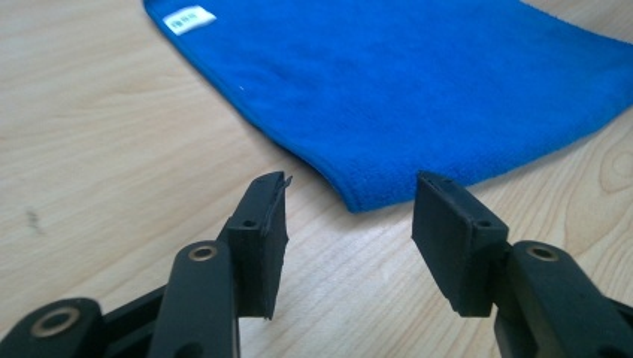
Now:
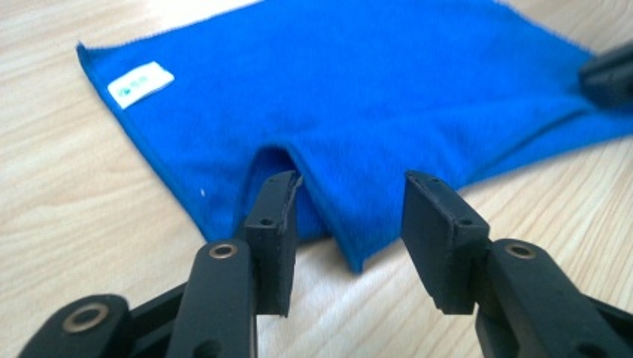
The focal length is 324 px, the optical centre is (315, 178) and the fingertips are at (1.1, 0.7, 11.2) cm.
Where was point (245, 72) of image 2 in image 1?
[274, 17]
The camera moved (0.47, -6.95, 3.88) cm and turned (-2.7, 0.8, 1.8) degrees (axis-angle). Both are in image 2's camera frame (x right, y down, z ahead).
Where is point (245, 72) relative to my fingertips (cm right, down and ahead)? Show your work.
Same point in image 1: (274, 17)
Lens distortion: small
Without the rotation = (274, 17) rotated by (2.7, -0.8, -1.8) degrees = (263, -1)
Disparity in y = -1 - 72 = -73 px
Pixels from centre = -1 - 178 = -179 px
Depth = (focal length · move down - pixels from centre · move ahead) / disparity = (324 · (-6.95) - (-179) · 3.88) / (-73) = (-2251.8 - (-694.52)) / (-73) = -1557.28 / (-73) = 21.3 cm
Right of the camera = (x - centre x) · depth / focal length = (245 - 315) · 21.3 / 324 = -4.6 cm
Down from the camera = (y - centre y) · depth / focal length = (72 - 178) · 21.3 / 324 = -7.0 cm
Offset = (right, down, depth) - fingertips = (-4.6, -7.0, 21.3) - (1.1, 0.7, 11.2) = (-5.7, -7.7, 10.1) cm
Between the fingers? no
